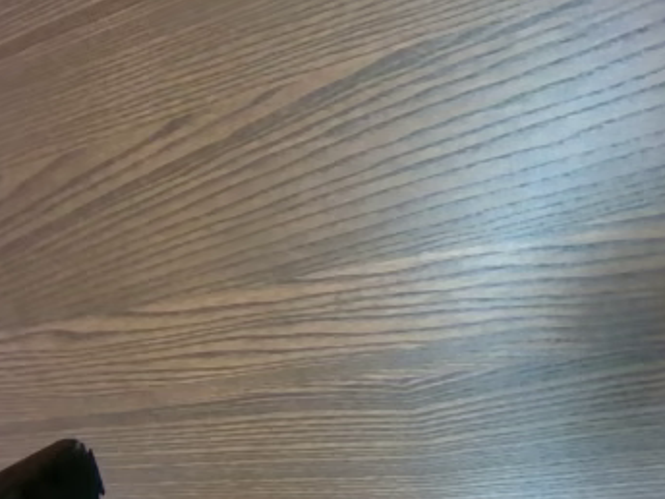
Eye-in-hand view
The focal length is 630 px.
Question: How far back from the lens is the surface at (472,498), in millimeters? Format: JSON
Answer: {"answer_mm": 370}

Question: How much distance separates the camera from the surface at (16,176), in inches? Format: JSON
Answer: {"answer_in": 19.5}

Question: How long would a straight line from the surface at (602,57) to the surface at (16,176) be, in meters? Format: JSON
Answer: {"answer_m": 0.421}

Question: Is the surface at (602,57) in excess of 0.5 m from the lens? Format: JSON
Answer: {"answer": false}

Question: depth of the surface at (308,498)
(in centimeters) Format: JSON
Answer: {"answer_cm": 41.6}

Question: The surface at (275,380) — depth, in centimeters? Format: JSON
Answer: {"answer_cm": 41.8}

